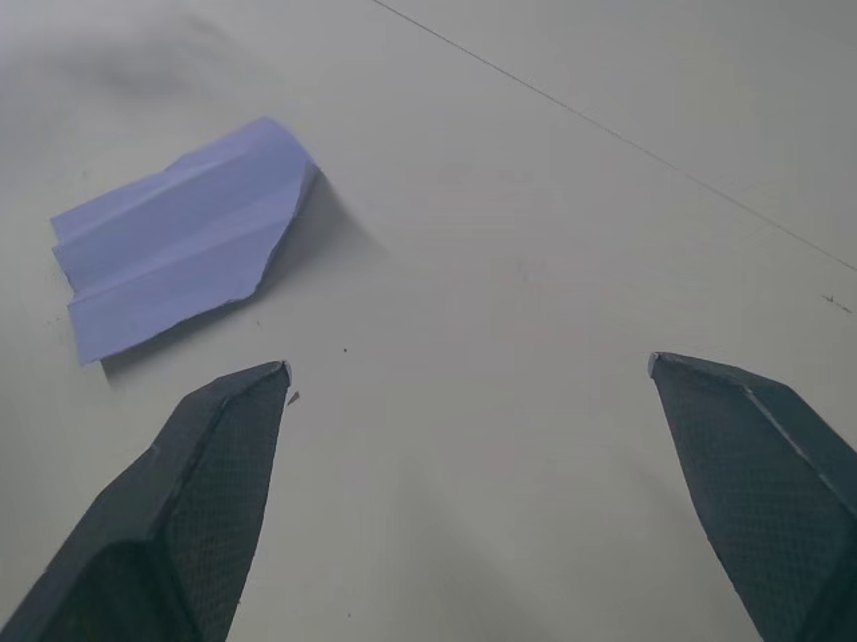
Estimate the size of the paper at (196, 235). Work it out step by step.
True size ≈ 12.1 cm
Edge pixels: (74, 293), (314, 179)
Size in the image = sqrt((314 - 74)^2 + (293 - 179)^2) = 266 px
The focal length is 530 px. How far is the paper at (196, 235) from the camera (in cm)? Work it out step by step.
Depth = focal length * true size / size in the image = 530 * 12.1 / 266 = 24.1 cm
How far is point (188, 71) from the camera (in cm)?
34.5
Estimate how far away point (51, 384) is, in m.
0.21
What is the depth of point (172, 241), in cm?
24.3
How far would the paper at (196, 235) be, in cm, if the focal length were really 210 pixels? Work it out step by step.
Depth = focal length * true size / size in the image = 210 * 12.1 / 266 = 9.6 cm
